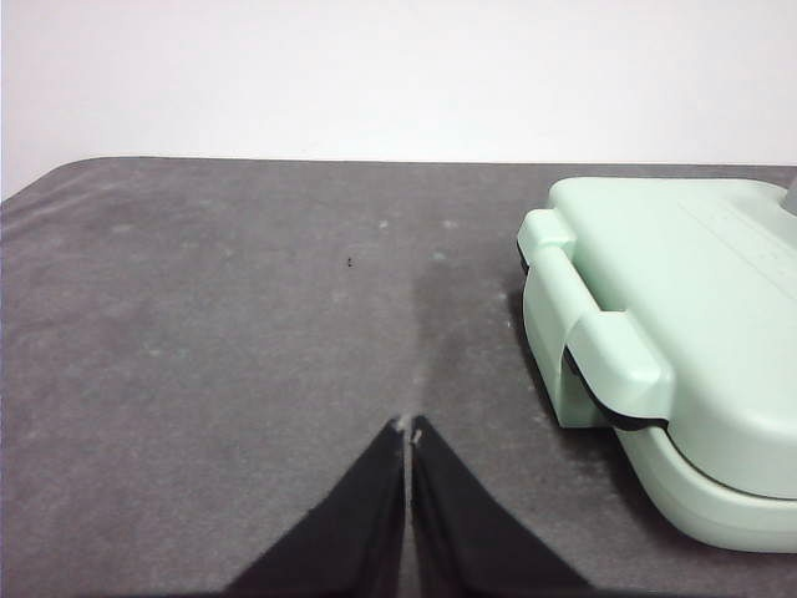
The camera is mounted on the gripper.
How far away from the fingertips is the closed flat griddle @ (679, 338)?
(1) 4.2 cm
(2) 2.2 cm
(3) 15.2 cm
(4) 8.0 cm
3
